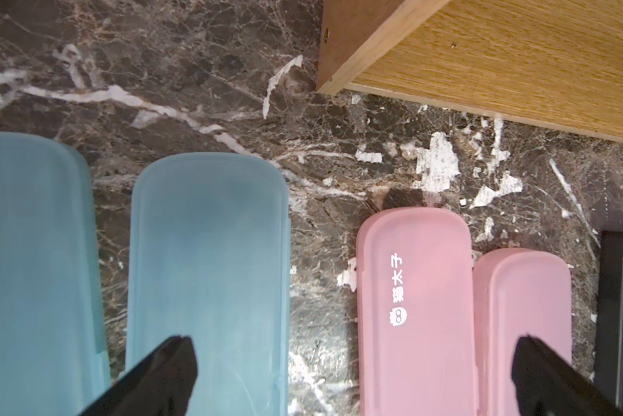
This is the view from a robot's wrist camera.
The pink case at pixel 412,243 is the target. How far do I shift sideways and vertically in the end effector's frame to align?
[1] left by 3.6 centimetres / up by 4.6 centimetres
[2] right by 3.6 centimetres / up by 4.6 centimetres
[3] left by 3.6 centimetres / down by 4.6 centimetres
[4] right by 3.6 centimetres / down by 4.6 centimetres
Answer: 4
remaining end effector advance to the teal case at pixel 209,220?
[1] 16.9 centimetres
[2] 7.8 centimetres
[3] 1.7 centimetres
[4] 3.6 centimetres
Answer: 2
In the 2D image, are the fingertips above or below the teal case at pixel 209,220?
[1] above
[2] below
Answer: 2
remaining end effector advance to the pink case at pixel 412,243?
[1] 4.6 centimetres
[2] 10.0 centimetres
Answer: 2
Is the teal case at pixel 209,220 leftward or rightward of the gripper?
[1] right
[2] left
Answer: 2
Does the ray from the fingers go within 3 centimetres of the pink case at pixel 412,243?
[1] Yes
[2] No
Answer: 2
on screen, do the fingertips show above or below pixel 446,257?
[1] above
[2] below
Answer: 2
